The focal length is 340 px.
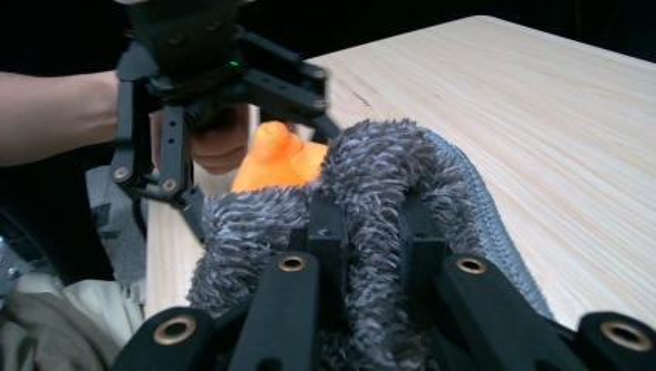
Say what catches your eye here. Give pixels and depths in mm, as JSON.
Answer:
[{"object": "grey cloth", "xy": [387, 178], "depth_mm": 86}]

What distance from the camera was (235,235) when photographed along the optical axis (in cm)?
8.5

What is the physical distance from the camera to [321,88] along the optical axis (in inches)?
7.93

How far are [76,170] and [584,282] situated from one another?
1.676 ft

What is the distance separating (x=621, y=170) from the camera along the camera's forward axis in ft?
0.922

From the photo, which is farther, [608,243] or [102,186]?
[102,186]

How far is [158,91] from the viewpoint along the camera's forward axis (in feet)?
0.573

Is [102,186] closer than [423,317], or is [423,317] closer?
[423,317]

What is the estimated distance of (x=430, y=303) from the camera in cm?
7.4

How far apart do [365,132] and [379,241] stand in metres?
0.032

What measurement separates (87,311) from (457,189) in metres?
0.399

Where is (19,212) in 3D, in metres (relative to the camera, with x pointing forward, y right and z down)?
(0.394, -0.364, 0.032)

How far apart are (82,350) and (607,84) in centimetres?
60.5

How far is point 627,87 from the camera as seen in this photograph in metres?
0.377

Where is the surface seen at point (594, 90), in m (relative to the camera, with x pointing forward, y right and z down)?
(0.382, 0.306, -0.109)

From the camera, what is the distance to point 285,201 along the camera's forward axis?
0.090 m

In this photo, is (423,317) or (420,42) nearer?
(423,317)

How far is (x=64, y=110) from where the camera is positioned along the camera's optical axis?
284mm
